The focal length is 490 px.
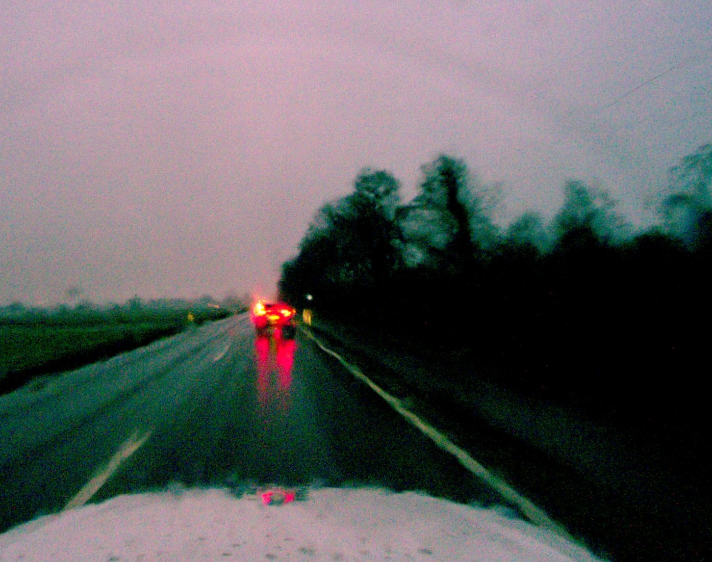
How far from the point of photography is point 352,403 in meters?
7.50

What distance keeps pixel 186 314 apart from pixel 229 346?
1902cm

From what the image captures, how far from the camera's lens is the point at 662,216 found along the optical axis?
1011 cm

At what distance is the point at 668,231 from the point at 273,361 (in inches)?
635

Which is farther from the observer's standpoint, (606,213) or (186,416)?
(606,213)

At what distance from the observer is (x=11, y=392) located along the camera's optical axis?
885 cm

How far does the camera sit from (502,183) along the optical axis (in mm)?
30344

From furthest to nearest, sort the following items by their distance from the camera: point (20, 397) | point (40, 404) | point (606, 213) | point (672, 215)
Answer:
point (606, 213)
point (672, 215)
point (20, 397)
point (40, 404)

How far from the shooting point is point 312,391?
8357 mm

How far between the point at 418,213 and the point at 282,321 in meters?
14.0

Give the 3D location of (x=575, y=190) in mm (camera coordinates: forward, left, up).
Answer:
(50518, -19438, 8136)

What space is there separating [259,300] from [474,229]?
53.9 feet

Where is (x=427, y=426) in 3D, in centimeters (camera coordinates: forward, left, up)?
(628, -82, -177)

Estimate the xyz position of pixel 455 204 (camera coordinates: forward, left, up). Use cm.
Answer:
(3379, -604, 482)

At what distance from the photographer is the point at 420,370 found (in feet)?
42.2

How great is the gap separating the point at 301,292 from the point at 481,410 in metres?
69.1

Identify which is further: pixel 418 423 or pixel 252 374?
pixel 252 374

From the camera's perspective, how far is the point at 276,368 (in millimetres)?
22492

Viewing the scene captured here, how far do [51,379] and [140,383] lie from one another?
2.67 metres

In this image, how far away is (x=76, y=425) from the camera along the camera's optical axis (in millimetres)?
5930

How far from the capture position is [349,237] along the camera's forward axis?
45.8m

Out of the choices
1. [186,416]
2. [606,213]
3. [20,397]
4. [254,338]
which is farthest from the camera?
[606,213]

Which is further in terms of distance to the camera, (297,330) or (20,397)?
(297,330)
